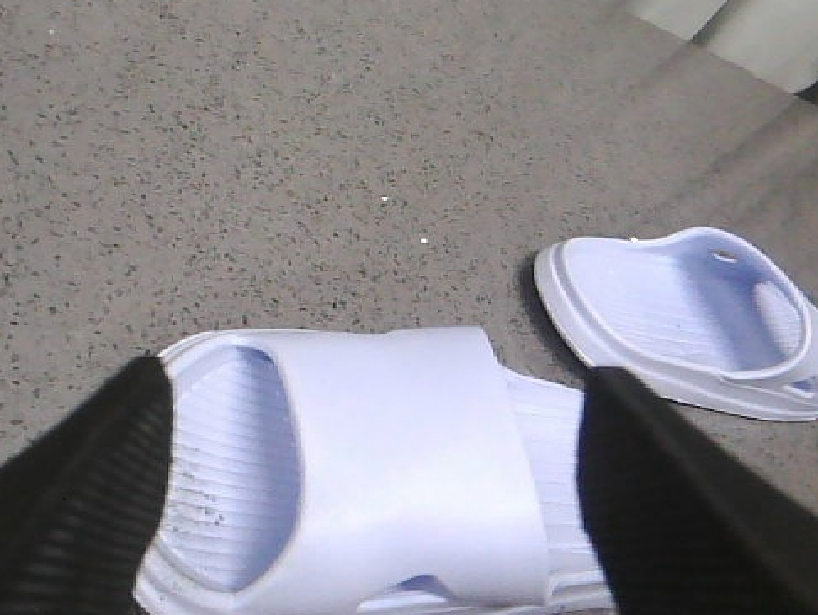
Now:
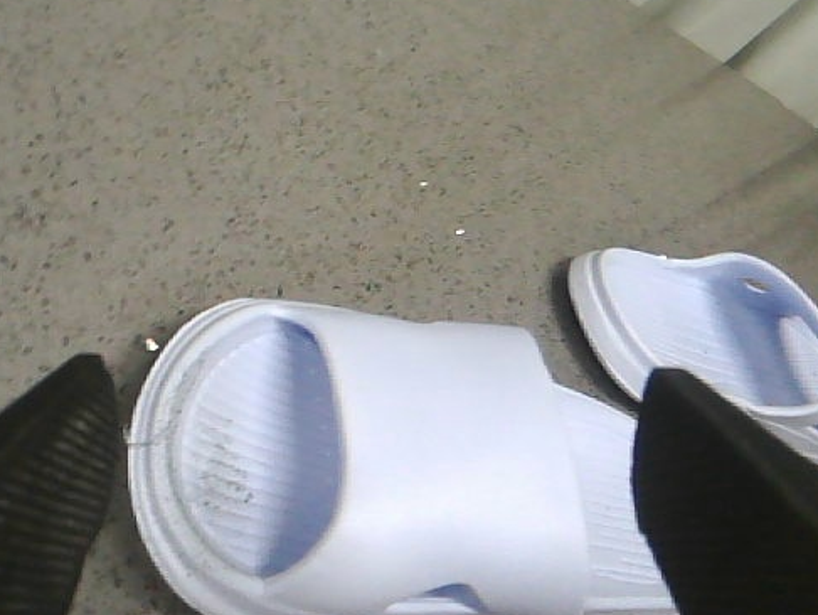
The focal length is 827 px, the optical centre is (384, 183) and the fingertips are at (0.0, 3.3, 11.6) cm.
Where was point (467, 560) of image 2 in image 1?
[426, 552]
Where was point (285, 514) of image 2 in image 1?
[256, 531]
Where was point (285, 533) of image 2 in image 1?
[256, 548]
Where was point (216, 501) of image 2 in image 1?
[186, 526]
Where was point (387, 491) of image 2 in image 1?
[345, 496]
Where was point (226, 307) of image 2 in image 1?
[187, 342]
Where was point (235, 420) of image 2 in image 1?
[201, 448]
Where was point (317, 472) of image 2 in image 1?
[287, 488]
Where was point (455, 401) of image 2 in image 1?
[409, 404]
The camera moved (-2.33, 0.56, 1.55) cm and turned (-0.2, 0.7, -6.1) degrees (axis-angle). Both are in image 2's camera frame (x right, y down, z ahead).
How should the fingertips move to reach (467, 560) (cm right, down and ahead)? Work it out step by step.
Match in image 1: (426, 552)
Lens distortion: small
Corrected for the turn = (426, 552) rotated by (0.2, -0.7, 6.1) degrees = (377, 550)
Disparity in x = 377 - 467 = -90 px
Pixels from centre = 377 - 384 = -7 px
Depth = (focal length * move right - pixels from centre * move ahead) / disparity = (827 * (-2.33) - (-7) * 1.55) / (-90) = (-1926.91 - (-10.85)) / (-90) = -1916.06 / (-90) = 21.3 cm
Right of the camera = (x - centre x) * depth / focal length = (467 - 384) * 21.3 / 827 = 2.1 cm
Down from the camera = (y - centre y) * depth / focal length = (560 - 183) * 21.3 / 827 = 9.7 cm
From the fingertips = (right, down, depth) - fingertips = (2.1, 9.7, 21.3) - (0.0, 3.3, 11.6) = (2.1, 6.4, 9.7) cm
Between the fingers? no
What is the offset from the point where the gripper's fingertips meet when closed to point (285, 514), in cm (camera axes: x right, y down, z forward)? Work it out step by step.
Match in image 1: (256, 531)
Lens distortion: small
Corrected for the turn = (256, 531) rotated by (0.2, -0.7, 6.1) degrees = (210, 512)
Disparity in x = 210 - 285 = -75 px
Pixels from centre = 210 - 384 = -174 px
Depth = (focal length * move right - pixels from centre * move ahead) / disparity = (827 * (-2.33) - (-174) * 1.55) / (-75) = (-1926.91 - (-269.7)) / (-75) = -1657.21 / (-75) = 22.1 cm
Right of the camera = (x - centre x) * depth / focal length = (285 - 384) * 22.1 / 827 = -2.6 cm
Down from the camera = (y - centre y) * depth / focal length = (514 - 183) * 22.1 / 827 = 8.8 cm
From the fingertips = (right, down, depth) - fingertips = (-2.6, 8.8, 22.1) - (0.0, 3.3, 11.6) = (-2.6, 5.5, 10.5) cm
Between the fingers? no
